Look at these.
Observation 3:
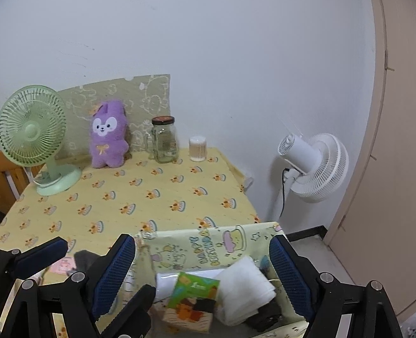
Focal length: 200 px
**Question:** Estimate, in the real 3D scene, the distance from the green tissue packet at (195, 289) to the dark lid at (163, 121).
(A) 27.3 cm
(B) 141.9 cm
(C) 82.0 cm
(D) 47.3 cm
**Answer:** D

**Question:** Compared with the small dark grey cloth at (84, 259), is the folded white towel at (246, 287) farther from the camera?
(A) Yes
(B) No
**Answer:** B

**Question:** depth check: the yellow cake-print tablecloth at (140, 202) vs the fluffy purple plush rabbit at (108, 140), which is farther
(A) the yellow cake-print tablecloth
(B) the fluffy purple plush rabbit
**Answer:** B

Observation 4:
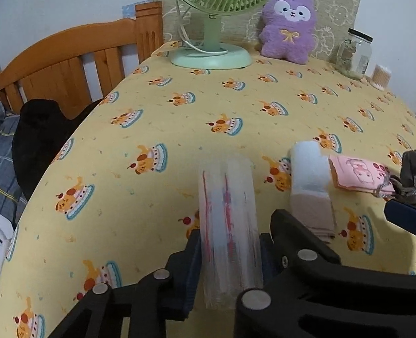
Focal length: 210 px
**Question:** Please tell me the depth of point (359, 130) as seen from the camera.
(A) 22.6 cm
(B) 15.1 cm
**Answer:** A

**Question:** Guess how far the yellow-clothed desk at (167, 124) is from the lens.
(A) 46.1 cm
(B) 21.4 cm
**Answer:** B

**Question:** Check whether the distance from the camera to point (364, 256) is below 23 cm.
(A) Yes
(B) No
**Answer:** A

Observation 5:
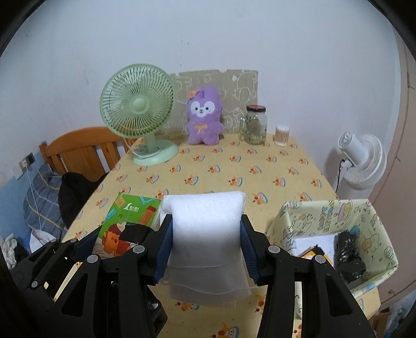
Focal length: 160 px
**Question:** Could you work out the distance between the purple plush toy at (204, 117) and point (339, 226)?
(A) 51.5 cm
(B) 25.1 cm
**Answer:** A

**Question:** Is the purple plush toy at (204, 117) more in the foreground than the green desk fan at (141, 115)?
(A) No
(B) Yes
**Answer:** A

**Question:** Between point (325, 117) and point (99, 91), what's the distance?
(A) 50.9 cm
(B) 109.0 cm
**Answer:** B

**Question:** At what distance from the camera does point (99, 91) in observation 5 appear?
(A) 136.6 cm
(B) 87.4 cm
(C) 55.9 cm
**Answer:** C

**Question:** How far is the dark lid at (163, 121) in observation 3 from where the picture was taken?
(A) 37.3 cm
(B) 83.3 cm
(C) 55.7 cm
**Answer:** C

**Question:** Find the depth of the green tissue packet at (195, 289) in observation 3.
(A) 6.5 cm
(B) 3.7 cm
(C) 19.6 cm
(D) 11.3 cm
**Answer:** C

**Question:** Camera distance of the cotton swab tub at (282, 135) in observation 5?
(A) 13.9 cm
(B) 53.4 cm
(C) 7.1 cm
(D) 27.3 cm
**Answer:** B

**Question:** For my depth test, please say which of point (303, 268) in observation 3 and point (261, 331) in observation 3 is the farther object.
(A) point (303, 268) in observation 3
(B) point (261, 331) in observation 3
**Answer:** B

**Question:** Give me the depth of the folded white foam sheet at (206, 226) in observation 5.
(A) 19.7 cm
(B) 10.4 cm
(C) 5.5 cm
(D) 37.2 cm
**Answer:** B

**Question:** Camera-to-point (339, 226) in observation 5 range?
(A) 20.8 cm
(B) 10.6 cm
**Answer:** A

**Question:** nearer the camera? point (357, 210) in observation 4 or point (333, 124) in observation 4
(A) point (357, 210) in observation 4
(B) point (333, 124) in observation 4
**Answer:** A

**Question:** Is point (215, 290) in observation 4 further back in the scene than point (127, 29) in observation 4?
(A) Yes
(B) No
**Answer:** B

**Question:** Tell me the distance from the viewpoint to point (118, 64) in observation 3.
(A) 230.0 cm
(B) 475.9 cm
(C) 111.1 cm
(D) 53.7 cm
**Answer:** D

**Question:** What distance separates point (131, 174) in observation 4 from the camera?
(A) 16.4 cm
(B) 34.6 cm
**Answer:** A

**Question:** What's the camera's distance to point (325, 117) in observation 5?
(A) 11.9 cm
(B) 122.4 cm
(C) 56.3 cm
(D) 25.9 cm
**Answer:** C

